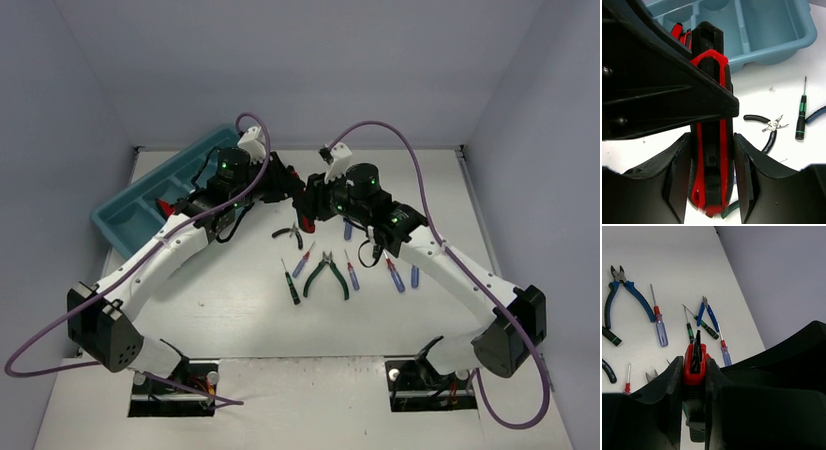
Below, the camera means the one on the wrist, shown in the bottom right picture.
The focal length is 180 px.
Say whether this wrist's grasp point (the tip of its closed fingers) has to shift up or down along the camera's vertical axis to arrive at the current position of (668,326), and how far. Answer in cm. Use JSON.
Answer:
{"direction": "up", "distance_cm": 5.0}

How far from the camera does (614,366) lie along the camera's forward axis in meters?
0.36

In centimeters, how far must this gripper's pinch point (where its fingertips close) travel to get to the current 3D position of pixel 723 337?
44.7

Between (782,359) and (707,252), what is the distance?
590 mm

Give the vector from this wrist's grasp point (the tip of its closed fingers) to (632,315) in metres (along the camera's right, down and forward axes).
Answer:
(-0.173, -0.072, 0.262)

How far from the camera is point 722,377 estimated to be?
10.1 centimetres

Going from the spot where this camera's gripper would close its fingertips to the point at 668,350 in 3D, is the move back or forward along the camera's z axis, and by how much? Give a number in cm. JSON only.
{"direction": "forward", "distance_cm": 30.2}

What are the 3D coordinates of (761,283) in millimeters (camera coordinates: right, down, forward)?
(180, -207, 710)

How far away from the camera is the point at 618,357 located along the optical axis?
36.9 cm

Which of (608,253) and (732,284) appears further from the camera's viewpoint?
(732,284)

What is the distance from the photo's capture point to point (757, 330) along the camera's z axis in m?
0.78

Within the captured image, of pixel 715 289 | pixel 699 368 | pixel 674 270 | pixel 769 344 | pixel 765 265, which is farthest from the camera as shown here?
pixel 769 344

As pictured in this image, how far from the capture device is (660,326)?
17.19 inches

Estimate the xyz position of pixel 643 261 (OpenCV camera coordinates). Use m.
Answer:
(-0.184, -0.199, 0.462)

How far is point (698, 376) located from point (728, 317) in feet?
1.73

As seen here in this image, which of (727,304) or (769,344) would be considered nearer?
(727,304)

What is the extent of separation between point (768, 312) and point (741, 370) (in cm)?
61.5

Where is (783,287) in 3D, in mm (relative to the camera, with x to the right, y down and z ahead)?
(246, -177, 664)

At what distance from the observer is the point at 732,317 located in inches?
25.50

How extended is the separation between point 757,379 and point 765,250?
24.66 inches

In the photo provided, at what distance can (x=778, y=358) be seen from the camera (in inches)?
5.92

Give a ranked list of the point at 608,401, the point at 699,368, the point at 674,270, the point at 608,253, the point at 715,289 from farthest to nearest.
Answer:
the point at 715,289
the point at 674,270
the point at 608,253
the point at 699,368
the point at 608,401

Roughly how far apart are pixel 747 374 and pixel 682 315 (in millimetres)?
379

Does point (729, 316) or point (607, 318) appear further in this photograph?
point (729, 316)

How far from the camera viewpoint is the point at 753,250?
68.9cm

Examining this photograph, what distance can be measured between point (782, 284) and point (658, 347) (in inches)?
19.22

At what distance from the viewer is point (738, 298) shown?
696 millimetres
